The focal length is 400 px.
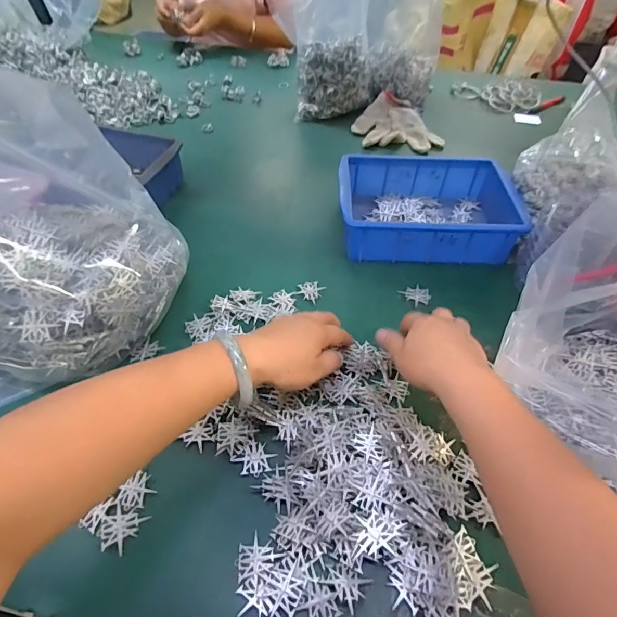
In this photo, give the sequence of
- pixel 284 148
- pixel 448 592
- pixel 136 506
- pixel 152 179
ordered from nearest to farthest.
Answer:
pixel 448 592 → pixel 136 506 → pixel 152 179 → pixel 284 148

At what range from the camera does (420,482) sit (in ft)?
1.144

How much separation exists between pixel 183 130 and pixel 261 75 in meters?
0.283

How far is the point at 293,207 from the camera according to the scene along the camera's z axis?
2.122 ft

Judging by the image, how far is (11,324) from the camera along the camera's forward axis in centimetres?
35.6

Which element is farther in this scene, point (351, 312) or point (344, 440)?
point (351, 312)

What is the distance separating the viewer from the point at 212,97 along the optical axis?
0.890 m

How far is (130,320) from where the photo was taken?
1.434 feet

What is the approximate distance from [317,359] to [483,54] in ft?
7.321

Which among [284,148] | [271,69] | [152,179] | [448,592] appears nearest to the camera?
[448,592]

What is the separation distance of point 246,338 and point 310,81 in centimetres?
66.3

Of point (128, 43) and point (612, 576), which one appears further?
point (128, 43)

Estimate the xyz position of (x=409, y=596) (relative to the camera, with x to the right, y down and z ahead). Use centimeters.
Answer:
(7.8, 22.3, 31.1)

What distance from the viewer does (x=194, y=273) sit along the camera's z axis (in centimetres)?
55.1

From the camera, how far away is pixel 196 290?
53.1cm

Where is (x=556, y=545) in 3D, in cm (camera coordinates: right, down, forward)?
(14.9, 14.3, 24.2)

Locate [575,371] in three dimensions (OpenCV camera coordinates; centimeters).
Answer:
(26.3, 6.2, 39.7)

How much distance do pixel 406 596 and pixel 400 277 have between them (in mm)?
360

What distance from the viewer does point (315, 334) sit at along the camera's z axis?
1.225ft

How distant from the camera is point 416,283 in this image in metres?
0.537

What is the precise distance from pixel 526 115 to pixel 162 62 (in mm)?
869

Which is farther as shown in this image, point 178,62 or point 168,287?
point 178,62

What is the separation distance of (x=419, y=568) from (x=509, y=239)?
1.310 ft
